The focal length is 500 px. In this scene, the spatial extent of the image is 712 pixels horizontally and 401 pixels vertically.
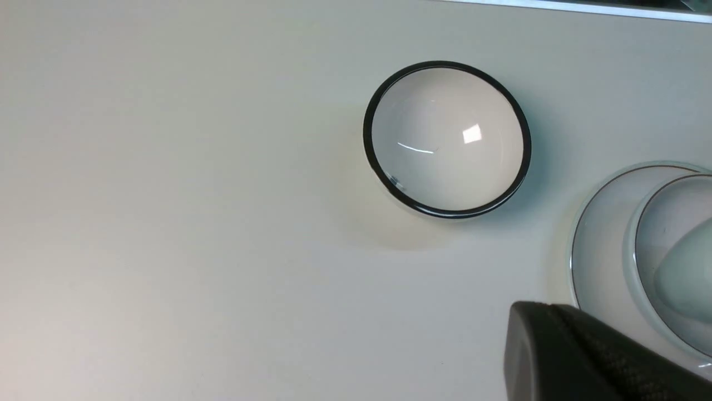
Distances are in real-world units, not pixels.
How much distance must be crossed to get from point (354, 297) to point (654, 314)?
0.194 meters

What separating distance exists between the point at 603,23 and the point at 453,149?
20.1 cm

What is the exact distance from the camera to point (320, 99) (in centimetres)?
39.4

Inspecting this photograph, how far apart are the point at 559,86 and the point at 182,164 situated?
1.007ft

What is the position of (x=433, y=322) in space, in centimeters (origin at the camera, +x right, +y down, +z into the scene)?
(5.2, 8.0, 34.8)

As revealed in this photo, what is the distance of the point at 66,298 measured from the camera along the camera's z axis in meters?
0.331

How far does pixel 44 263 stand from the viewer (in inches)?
13.27

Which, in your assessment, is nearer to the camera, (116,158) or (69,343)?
(69,343)

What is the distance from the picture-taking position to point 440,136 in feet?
1.214

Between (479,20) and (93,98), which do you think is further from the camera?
(479,20)

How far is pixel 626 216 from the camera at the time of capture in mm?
373

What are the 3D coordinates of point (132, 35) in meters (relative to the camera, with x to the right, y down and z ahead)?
(-0.177, -0.134, 0.396)

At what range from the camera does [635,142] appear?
0.408 m

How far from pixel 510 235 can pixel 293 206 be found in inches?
6.38

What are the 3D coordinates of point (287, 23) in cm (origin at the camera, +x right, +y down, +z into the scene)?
(-5.8, -15.0, 41.2)

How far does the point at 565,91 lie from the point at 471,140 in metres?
0.113

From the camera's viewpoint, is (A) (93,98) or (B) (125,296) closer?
(B) (125,296)

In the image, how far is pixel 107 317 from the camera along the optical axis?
33.0cm

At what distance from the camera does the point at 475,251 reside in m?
0.367

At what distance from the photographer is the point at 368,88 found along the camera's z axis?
40.1cm

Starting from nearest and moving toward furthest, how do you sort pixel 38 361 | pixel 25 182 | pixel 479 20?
pixel 38 361, pixel 25 182, pixel 479 20

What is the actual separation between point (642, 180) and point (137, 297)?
373 mm

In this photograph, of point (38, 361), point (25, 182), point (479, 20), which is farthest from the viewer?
point (479, 20)
